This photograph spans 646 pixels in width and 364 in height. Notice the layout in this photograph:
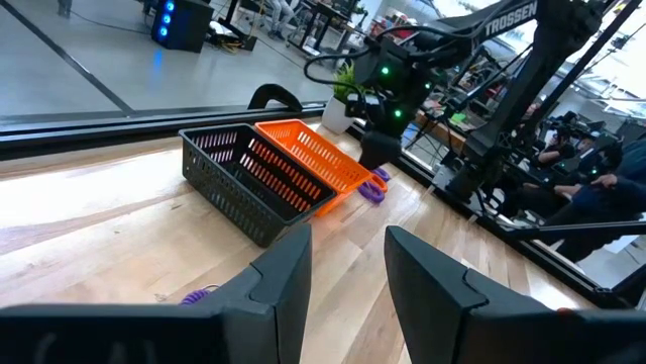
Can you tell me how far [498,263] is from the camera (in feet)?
1.924

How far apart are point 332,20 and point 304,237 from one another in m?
4.313

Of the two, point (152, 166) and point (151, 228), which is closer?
point (151, 228)

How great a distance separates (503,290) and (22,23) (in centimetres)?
313.7

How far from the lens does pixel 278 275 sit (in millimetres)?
69

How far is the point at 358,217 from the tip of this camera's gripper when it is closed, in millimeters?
377

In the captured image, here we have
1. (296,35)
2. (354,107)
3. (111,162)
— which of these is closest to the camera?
(111,162)

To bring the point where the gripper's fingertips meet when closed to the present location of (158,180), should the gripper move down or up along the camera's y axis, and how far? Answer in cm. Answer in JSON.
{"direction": "up", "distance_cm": 2.4}

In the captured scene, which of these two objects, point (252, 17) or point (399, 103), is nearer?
point (399, 103)

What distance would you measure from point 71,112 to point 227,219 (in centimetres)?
183.4

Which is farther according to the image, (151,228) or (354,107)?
(354,107)

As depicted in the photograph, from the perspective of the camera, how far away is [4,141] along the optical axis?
0.271 m

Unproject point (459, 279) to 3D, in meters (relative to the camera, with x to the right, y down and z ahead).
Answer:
(0.029, 0.020, 0.070)

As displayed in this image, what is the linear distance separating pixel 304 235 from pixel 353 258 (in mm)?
311

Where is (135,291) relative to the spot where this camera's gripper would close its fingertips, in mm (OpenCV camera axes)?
(-148, 58, 126)

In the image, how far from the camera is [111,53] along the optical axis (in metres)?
2.399

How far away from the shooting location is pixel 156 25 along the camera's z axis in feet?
9.643

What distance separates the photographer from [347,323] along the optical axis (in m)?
0.307

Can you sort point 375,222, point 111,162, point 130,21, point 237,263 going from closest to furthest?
point 237,263 < point 111,162 < point 375,222 < point 130,21

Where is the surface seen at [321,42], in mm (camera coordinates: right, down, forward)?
(-54, -1780, 4081)

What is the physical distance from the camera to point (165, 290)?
0.247m

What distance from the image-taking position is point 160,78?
2.440m

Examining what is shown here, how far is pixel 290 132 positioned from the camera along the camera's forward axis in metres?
0.517

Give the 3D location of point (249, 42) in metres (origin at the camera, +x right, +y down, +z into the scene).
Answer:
(-0.972, -1.820, 4.167)

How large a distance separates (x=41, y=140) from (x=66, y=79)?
2109 mm

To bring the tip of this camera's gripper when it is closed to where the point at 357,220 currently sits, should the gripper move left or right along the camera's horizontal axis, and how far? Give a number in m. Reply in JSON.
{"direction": "right", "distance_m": 0.036}

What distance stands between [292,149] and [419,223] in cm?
25.2
